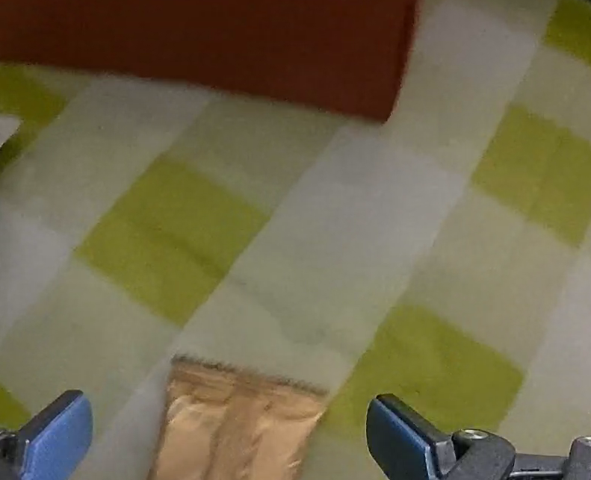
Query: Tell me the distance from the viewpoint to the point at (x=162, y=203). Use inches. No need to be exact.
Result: The camera is 8 inches from the point at (x=162, y=203).
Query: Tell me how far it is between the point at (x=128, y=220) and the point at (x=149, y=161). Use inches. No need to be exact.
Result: Approximately 1 inch.
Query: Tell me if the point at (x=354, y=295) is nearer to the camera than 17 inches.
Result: Yes
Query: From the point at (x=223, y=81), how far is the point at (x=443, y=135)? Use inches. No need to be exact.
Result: roughly 4 inches
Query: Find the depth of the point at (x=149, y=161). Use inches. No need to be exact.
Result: It's 9 inches away.
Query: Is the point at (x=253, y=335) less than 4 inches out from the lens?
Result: No
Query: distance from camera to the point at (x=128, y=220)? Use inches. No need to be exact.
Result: It's about 8 inches away.
